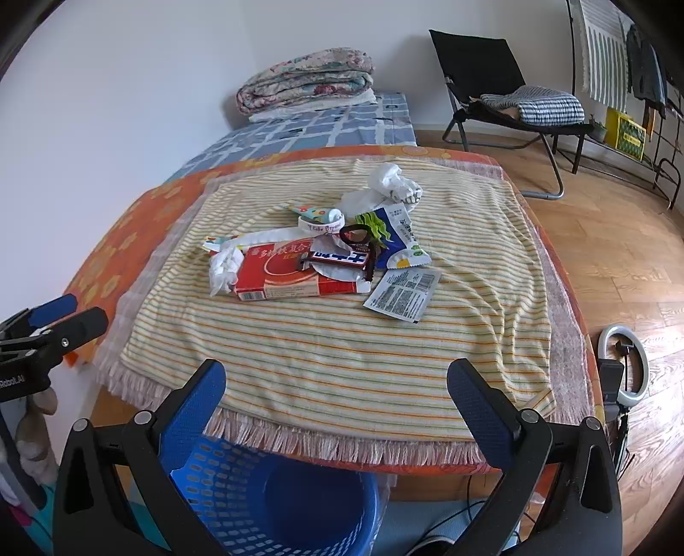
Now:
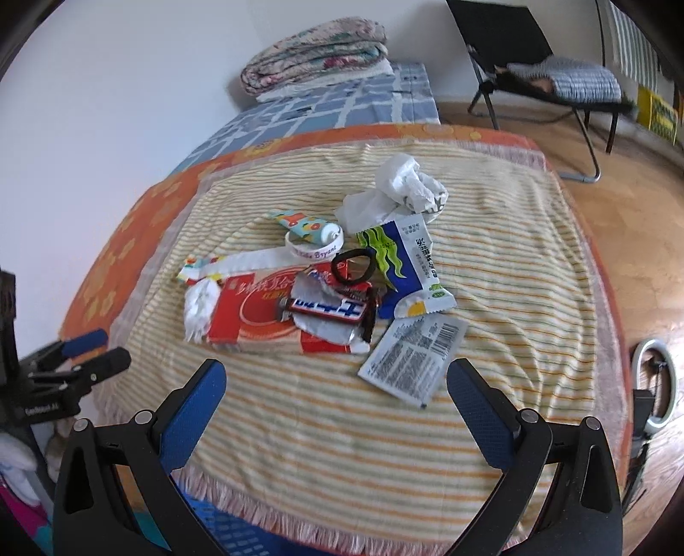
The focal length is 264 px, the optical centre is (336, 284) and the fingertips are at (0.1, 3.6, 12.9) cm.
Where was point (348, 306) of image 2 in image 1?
[355, 255]
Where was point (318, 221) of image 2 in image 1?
[323, 209]
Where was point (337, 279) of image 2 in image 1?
[346, 239]
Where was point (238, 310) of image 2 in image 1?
[262, 267]
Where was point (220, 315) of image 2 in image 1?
[246, 272]
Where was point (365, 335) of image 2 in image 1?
[367, 277]
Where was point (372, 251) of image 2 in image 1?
[367, 227]
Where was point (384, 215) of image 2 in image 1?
[375, 205]
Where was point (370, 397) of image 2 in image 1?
[374, 322]
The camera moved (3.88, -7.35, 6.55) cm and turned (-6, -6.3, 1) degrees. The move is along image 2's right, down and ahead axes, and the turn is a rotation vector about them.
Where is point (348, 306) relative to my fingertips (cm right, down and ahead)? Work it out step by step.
Same point in image 1: (355, 255)
Lens distortion: small
Corrected for the turn = (355, 255) rotated by (6, 6.3, -1) degrees = (384, 225)
Disparity in y = 225 - 306 = -81 px
Pixels from centre = 225 - 284 = -59 px
Depth = (focal length * move down - pixels from centre * move ahead) / disparity = (264 * (-7.35) - (-59) * 6.55) / (-81) = (-1940.4 - (-386.45)) / (-81) = -1553.95 / (-81) = 19.2 cm
Right of the camera = (x - centre x) * depth / focal length = (348 - 336) * 19.2 / 264 = 0.9 cm
Down from the camera = (y - centre y) * depth / focal length = (306 - 284) * 19.2 / 264 = 1.6 cm
Offset = (right, down, depth) - fingertips = (0.9, 1.6, 19.2) - (0.1, 3.6, 12.9) = (0.8, -2.0, 6.3) cm
Between the fingers? no
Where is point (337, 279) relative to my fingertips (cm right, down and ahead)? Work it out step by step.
Same point in image 1: (346, 239)
Lens distortion: small
Corrected for the turn = (346, 239) rotated by (6, 6.3, -1) degrees = (375, 209)
Disparity in y = 209 - 279 = -70 px
Pixels from centre = 209 - 284 = -75 px
Depth = (focal length * move down - pixels from centre * move ahead) / disparity = (264 * (-7.35) - (-75) * 6.55) / (-70) = (-1940.4 - (-491.25)) / (-70) = -1449.15 / (-70) = 20.7 cm
Right of the camera = (x - centre x) * depth / focal length = (337 - 336) * 20.7 / 264 = 0.1 cm
Down from the camera = (y - centre y) * depth / focal length = (279 - 284) * 20.7 / 264 = -0.4 cm
Offset = (right, down, depth) - fingertips = (0.1, -0.4, 20.7) - (0.1, 3.6, 12.9) = (0.0, -4.0, 7.8) cm
Between the fingers? no
